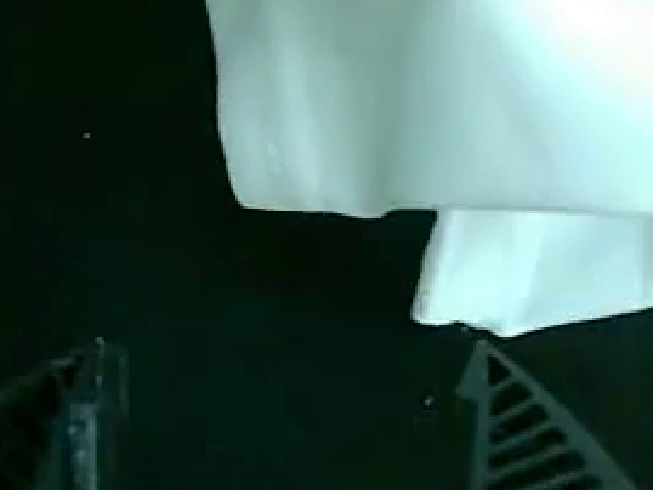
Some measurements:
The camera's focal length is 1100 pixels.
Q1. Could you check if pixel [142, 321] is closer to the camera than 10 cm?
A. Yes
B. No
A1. B. No

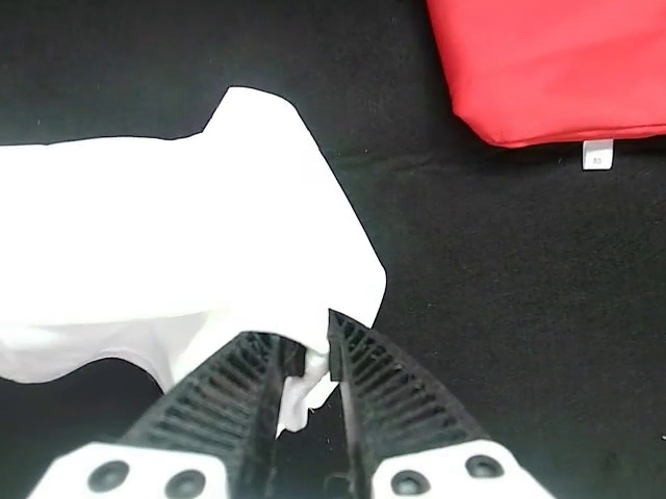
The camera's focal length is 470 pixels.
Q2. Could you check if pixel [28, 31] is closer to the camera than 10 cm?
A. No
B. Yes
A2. A. No

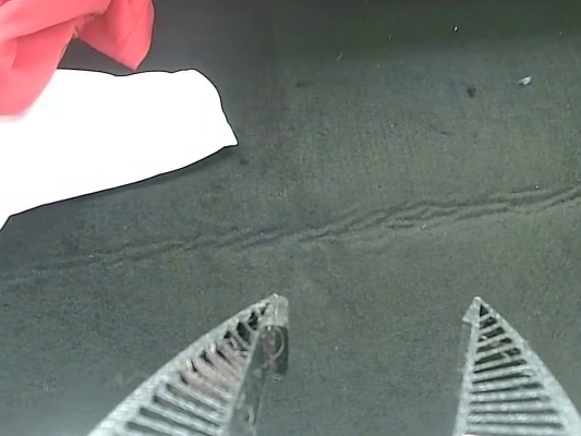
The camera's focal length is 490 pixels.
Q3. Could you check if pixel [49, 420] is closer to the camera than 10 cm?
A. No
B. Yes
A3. A. No

